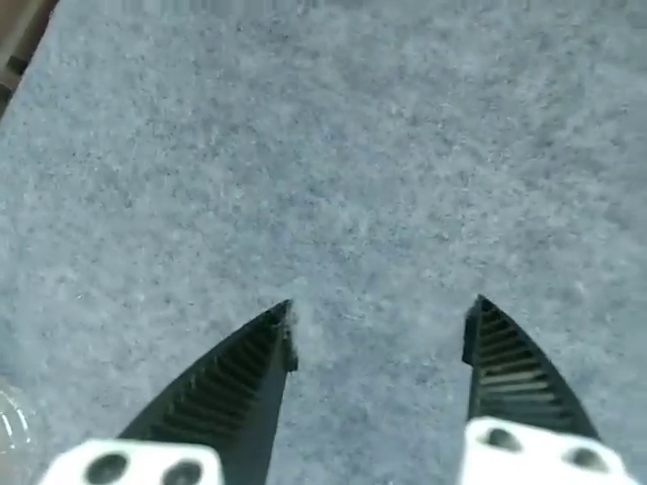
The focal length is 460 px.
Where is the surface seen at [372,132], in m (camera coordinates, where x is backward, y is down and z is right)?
(-0.201, -0.048, 0.022)

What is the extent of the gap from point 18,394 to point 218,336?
0.126 m

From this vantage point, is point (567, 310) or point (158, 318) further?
point (158, 318)

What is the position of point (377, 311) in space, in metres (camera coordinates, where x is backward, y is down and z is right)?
(-0.199, 0.030, 0.024)

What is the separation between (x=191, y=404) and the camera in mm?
89

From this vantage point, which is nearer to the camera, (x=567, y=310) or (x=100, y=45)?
(x=567, y=310)

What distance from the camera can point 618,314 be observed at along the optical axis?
6.85 inches

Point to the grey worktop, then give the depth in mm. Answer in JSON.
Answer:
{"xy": [354, 152], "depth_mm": 203}

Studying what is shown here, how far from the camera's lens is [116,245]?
0.776 ft

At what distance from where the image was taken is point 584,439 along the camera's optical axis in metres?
0.077

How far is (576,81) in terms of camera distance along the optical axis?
0.588 feet

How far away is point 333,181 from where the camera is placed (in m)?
0.205

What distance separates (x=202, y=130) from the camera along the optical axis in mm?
224

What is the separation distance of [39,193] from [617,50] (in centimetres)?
28.2

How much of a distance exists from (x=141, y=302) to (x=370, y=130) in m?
0.141

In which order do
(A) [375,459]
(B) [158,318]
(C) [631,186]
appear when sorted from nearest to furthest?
1. (C) [631,186]
2. (A) [375,459]
3. (B) [158,318]

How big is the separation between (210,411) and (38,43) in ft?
0.851

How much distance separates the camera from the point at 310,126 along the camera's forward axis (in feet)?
0.685
